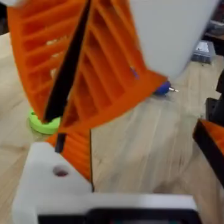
The point at column 8, row 68 or the white bracket at column 50, row 181, which one's closer? Reply in plain English.
The white bracket at column 50, row 181 is closest.
Any idea how far the point at column 63, row 195 is from the point at column 40, row 37? Reply in plain English.
That's roughly 8.1 cm.
Let me know the depth of the point at column 194, row 160. Reply in plain English.
Its depth is about 41.1 cm.
Checking: how far is the point at column 40, row 37 from my camera right now? Reply in plain English.
Depth: 11.7 cm.
What's the distance to the point at column 221, row 173 from the camera position? Reply in plain English.
18.6 cm from the camera.
Figure out whether the point at column 178, row 215 or the point at column 205, row 210 is nearer the camera. Reply in plain English.
The nearer one is the point at column 178, row 215.
How far is the point at column 63, row 195 from me, looking through this camera? Reply in plain English.
I'd estimate 10.2 cm.
Find the distance between the white bracket at column 50, row 181 and the point at column 8, row 68. Reply in plain English.
Roughly 55.0 cm.
